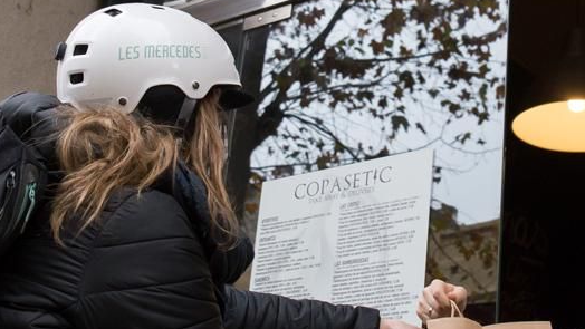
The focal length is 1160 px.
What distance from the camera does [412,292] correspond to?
12.3ft

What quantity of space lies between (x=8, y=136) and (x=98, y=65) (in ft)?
1.75

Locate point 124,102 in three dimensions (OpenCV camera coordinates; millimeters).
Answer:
(-350, -130, 2479)

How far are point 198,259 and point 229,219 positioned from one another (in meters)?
0.15

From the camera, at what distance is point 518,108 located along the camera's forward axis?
571 centimetres

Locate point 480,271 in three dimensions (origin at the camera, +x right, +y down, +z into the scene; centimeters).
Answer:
(62, 35, 378)

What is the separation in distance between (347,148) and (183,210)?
2255mm

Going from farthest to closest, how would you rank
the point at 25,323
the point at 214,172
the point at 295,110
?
the point at 295,110
the point at 214,172
the point at 25,323

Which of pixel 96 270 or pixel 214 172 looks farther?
pixel 214 172

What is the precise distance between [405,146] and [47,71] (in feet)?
6.36

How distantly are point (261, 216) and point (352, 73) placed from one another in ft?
2.20

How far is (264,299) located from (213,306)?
59cm

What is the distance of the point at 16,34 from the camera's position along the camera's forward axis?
17.1 ft

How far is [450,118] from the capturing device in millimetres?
4091

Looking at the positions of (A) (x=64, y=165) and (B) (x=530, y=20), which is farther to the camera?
(B) (x=530, y=20)

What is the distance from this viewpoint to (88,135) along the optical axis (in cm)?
214

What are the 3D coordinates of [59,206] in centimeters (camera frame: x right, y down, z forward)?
(-40, 7, 202)

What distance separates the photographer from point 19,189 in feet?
6.46

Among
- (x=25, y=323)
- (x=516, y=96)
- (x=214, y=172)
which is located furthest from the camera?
(x=516, y=96)

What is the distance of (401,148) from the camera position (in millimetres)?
4127

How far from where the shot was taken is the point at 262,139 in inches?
183

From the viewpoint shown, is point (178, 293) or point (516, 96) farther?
point (516, 96)

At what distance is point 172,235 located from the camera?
79.2 inches
